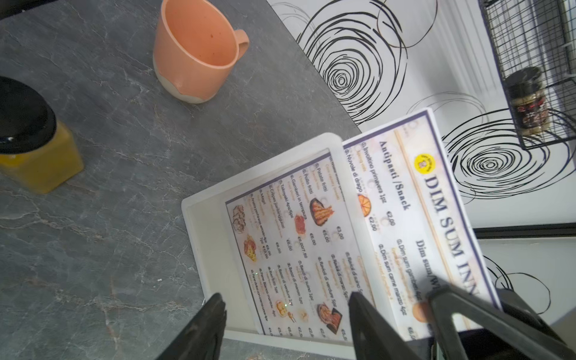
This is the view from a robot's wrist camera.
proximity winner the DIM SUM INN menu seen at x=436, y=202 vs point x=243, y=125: The DIM SUM INN menu seen at x=436, y=202
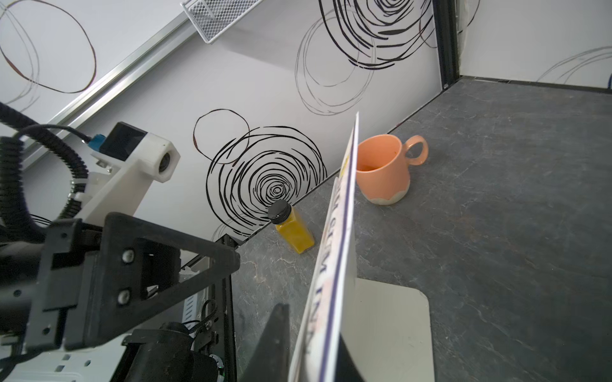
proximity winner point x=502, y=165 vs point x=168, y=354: Point x=168, y=354
